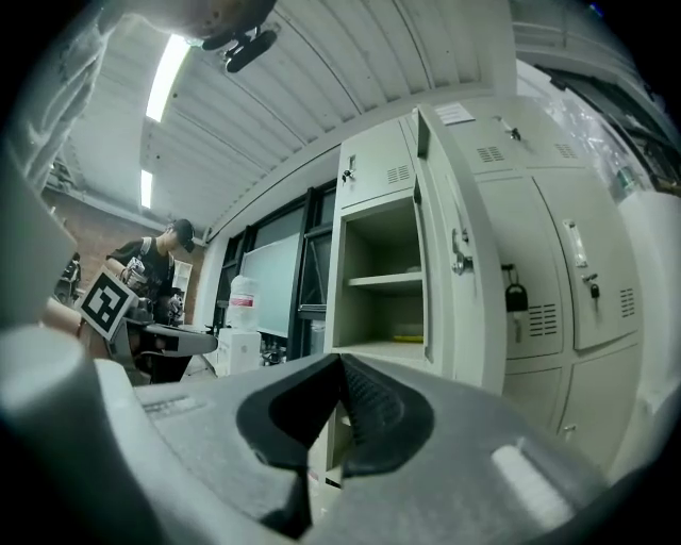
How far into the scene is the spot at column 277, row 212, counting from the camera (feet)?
7.9
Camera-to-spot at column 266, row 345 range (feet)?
6.8
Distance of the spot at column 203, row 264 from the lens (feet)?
11.3
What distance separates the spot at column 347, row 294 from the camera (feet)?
1.7
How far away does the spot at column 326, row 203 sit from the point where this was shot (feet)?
6.5
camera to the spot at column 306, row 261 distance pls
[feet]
5.5
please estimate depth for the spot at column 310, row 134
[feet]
4.9
